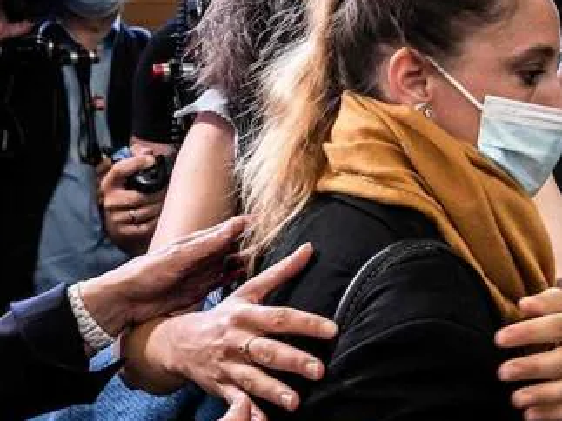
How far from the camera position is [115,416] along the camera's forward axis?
136 cm

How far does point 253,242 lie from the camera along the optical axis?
1.31 m

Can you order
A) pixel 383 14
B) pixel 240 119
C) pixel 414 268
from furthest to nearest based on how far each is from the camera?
pixel 240 119, pixel 383 14, pixel 414 268

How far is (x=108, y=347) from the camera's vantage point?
4.56ft

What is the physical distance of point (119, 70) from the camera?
281 cm

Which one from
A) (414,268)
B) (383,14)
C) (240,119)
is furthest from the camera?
(240,119)

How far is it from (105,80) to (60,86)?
110 mm

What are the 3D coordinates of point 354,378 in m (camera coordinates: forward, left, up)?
(1.03, -0.06, -0.13)

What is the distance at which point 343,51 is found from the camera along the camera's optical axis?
50.5 inches

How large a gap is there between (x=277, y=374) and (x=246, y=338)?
0.14 feet

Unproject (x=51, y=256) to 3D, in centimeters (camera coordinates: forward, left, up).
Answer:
(262, 45, -9)

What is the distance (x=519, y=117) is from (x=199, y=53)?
0.53 meters

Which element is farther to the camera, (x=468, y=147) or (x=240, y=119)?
(x=240, y=119)

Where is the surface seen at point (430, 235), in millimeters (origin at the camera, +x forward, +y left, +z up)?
(1118, -127, -21)

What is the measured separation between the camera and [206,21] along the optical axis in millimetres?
1591

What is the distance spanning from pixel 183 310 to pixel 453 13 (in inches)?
17.3

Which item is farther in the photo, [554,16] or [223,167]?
[223,167]

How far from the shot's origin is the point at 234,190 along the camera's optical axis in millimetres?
1486

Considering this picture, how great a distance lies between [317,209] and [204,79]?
0.41m

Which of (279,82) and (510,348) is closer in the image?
(510,348)

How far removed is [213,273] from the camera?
54.8 inches

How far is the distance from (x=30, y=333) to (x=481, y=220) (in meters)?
0.50

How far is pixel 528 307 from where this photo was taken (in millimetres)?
1132
